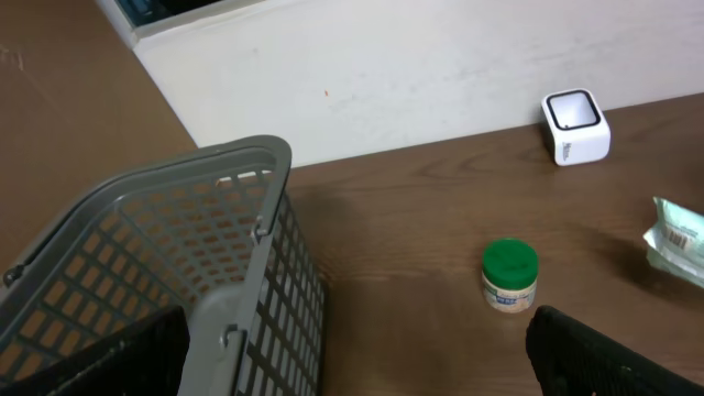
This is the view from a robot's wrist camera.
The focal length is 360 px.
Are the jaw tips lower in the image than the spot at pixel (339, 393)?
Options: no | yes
no
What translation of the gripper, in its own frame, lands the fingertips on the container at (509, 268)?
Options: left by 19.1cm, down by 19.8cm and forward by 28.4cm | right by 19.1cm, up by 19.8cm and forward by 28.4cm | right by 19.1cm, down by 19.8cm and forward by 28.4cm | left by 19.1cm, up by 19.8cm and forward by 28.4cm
right by 19.1cm, down by 19.8cm and forward by 28.4cm
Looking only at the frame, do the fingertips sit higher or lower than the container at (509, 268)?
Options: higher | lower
lower
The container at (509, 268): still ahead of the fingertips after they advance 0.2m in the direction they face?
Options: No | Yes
Yes
